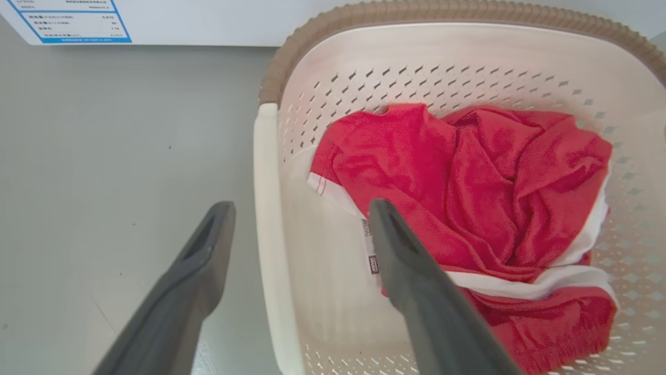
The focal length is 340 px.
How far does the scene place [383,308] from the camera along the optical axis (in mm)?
289

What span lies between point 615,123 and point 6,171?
490 millimetres

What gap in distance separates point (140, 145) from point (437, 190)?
0.863 ft

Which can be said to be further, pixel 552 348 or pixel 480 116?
pixel 480 116

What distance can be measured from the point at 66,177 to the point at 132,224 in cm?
7.0

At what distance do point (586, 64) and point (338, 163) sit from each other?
0.644ft

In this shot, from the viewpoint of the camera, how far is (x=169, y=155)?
29.6 cm

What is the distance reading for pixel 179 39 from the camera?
289mm

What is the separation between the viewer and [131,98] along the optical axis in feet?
0.980

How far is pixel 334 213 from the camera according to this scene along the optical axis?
0.305 meters

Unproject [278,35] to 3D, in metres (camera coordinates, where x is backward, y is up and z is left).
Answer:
(-0.302, 0.136, 0.049)

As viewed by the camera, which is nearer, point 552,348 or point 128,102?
point 552,348

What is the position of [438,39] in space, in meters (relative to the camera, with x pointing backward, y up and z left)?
(-0.224, 0.096, -0.068)

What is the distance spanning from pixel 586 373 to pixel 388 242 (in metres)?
0.238

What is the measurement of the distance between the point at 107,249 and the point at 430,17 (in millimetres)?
294

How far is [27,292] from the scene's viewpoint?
0.244 meters

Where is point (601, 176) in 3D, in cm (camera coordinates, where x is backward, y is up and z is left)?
(-26.2, 0.8, -19.9)

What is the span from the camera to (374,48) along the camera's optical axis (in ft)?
0.707

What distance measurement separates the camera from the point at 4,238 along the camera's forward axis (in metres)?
0.248

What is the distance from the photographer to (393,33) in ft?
0.679

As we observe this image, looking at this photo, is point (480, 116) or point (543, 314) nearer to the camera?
point (543, 314)
